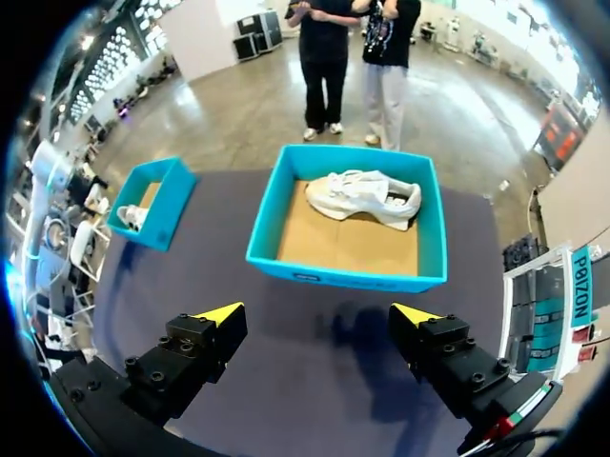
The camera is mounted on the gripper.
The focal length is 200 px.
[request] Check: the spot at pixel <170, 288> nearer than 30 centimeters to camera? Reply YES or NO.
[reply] NO
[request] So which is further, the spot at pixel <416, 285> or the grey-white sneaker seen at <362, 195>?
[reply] the grey-white sneaker seen at <362, 195>
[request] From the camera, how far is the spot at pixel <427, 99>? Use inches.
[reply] about 82 inches
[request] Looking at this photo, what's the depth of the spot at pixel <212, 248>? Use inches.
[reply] about 21 inches
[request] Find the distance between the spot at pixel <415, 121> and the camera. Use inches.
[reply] about 73 inches
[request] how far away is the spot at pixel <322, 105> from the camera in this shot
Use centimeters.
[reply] about 150 centimeters
